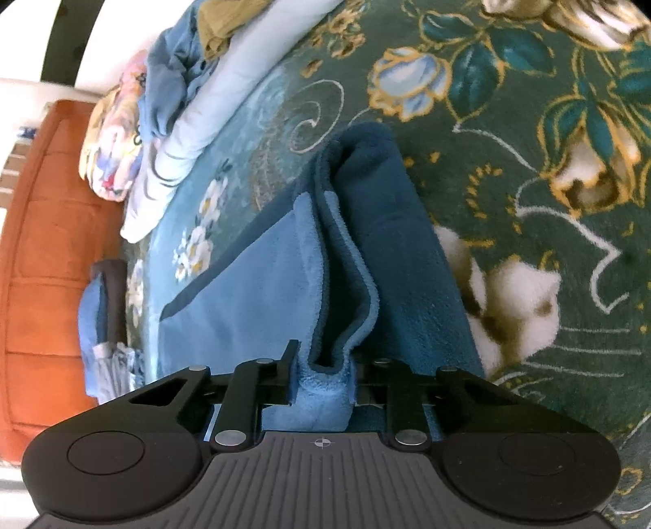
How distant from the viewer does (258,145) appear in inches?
12.91

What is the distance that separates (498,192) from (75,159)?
1581mm

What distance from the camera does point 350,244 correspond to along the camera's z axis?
0.144 metres

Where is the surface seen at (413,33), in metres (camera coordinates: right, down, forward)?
(0.074, -0.200, 0.179)

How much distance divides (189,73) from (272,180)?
392mm

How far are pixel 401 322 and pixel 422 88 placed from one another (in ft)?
0.527

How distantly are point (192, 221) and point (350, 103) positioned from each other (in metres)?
0.340

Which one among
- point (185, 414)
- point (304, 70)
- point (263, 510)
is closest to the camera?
point (263, 510)

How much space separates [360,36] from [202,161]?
346 mm

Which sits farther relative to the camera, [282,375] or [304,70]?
[304,70]

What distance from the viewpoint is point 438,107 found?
16.4cm

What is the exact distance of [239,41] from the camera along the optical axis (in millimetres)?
328

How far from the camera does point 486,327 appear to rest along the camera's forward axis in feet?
0.450

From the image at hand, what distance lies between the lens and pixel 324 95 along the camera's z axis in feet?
0.820

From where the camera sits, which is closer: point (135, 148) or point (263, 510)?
point (263, 510)

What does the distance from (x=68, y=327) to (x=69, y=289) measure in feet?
0.485

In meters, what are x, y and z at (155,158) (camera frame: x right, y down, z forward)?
(-0.340, -0.246, 0.520)

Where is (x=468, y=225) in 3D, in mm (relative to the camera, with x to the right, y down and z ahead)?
(78, -28, 148)

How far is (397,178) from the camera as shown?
0.160 m

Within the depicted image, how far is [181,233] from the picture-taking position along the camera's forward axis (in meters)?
0.506

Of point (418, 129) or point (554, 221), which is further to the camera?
point (418, 129)

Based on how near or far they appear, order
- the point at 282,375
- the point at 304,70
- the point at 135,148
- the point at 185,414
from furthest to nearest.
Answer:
the point at 135,148 → the point at 304,70 → the point at 282,375 → the point at 185,414

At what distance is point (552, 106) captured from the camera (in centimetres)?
10.9
